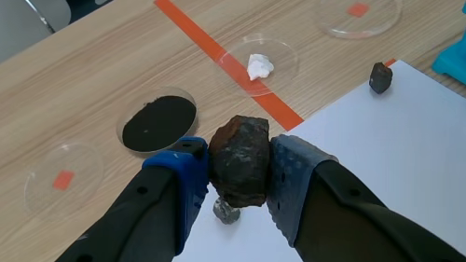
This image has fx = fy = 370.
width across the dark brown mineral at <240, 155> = 2.3 cm
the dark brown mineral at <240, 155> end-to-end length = 3.6 cm
